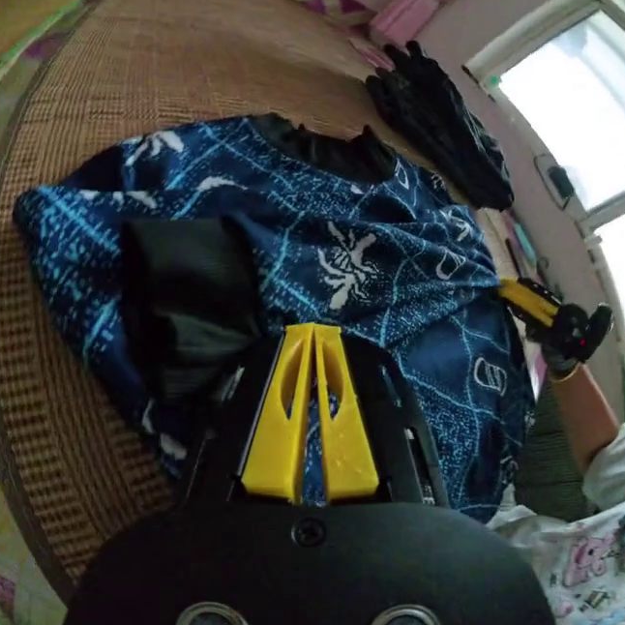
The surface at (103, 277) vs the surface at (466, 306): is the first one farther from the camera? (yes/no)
No
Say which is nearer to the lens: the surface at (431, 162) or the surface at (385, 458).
The surface at (385, 458)
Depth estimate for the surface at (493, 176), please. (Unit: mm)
580 millimeters
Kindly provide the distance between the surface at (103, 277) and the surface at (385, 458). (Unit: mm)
168 millimeters
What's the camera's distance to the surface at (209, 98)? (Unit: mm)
266 millimeters
